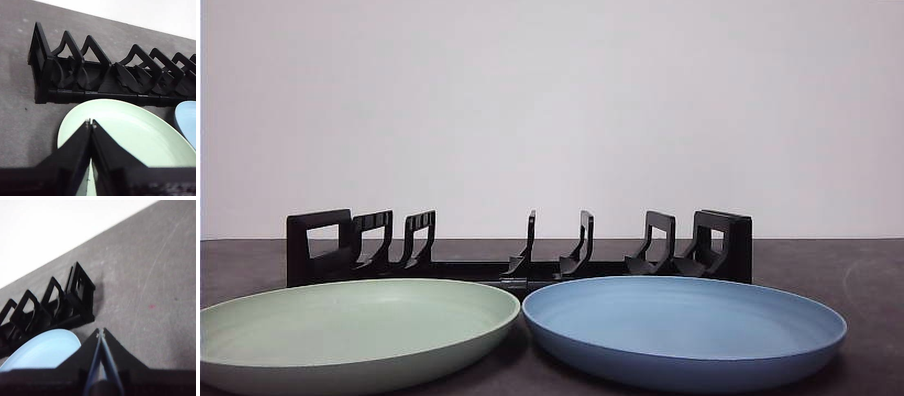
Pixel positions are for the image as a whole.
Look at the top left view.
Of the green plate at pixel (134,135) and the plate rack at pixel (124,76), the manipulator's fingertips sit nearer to the green plate.
